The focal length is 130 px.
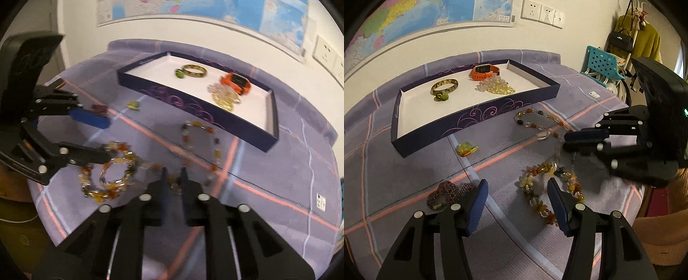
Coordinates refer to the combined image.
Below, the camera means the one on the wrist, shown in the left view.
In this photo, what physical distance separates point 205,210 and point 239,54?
1.372 feet

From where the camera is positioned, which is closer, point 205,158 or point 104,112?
point 205,158

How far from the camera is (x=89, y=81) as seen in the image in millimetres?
256

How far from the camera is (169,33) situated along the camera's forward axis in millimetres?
362

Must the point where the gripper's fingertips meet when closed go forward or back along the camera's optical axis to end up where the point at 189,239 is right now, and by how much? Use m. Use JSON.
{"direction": "back", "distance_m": 0.037}

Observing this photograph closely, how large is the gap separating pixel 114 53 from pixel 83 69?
0.147 metres

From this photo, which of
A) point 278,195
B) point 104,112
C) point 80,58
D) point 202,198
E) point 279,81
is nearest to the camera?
point 202,198

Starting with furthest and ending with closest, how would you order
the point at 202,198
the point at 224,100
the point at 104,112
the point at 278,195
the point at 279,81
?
the point at 279,81 > the point at 224,100 > the point at 104,112 > the point at 278,195 > the point at 202,198

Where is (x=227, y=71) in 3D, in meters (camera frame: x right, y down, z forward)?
(0.134, -0.163, 0.276)

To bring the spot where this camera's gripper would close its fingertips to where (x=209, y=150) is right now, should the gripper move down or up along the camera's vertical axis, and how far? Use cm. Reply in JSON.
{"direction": "up", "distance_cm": 2.2}

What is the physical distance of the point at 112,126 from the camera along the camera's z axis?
17.0cm

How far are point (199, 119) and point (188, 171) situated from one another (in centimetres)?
8.3

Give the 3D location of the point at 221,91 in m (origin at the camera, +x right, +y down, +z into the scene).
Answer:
(0.090, -0.088, 0.224)

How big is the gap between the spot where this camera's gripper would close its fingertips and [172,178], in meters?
0.005

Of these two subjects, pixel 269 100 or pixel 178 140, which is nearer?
pixel 178 140

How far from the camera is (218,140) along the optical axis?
165 millimetres

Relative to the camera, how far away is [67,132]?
0.157 m

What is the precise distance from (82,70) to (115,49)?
27.8 cm

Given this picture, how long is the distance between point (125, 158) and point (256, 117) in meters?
0.222

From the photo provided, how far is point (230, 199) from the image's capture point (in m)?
0.117

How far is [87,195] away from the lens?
105 mm

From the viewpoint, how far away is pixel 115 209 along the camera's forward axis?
6.8 centimetres

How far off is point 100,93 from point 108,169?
0.560 feet

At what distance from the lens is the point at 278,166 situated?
0.141m

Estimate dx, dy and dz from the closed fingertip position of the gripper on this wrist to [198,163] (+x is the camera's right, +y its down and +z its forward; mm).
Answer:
(27, -10, 14)

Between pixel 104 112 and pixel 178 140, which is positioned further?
pixel 104 112

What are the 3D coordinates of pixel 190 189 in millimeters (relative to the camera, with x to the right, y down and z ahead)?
(13, 37, 91)
